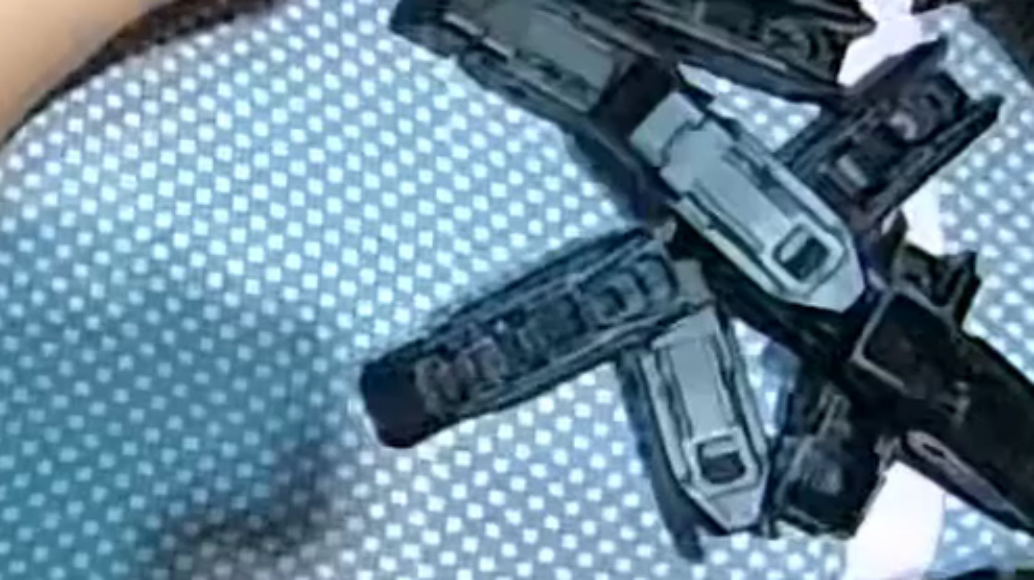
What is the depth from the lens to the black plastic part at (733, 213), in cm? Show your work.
Edge pixels: (643, 117), (856, 302)
True size parallel to the image plane ≈ 5.5 cm
Size in pixels = √((856 − 643)² + (302 − 117)²) = 282 px
Focal length ≈ 1430 px
Depth = focal length × true size ÷ size in pixels = 1430 × 5.5 ÷ 282 = 27.9 cm
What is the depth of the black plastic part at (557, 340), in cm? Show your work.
Edge pixels: (364, 411), (690, 258)
True size parallel to the image plane ≈ 7.2 cm
Size in pixels = √((690 − 364)² + (411 − 258)²) = 360 px
Depth = focal length × true size ÷ size in pixels = 1430 × 7.2 ÷ 360 = 28.6 cm
